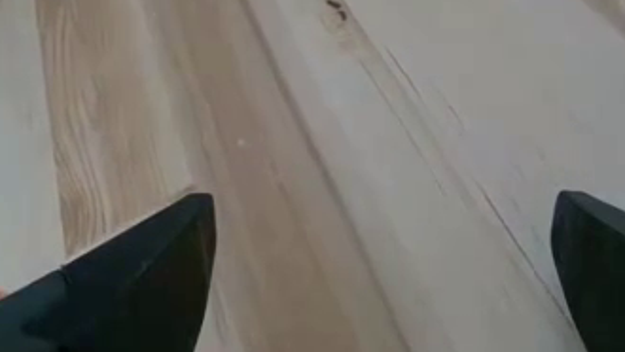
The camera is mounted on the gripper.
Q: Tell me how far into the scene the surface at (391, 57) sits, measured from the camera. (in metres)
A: 0.163 metres
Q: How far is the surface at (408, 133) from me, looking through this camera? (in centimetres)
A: 15.2 centimetres
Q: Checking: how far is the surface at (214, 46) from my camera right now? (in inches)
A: 7.5 inches
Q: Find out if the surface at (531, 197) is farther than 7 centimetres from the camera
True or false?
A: True
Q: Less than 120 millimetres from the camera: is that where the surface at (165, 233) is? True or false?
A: True
